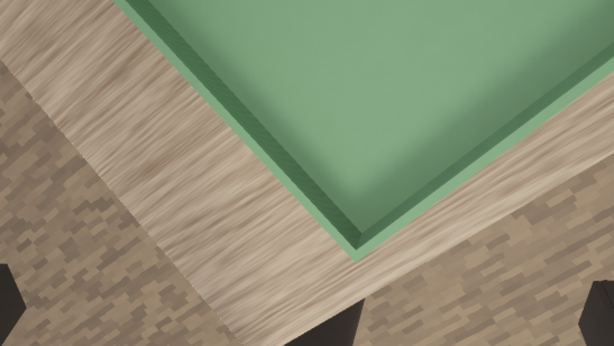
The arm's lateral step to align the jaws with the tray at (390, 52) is 1.0 inches to the right.
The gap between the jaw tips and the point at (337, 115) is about 9.8 inches.
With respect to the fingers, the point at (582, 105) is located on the right.
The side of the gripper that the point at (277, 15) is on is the left.
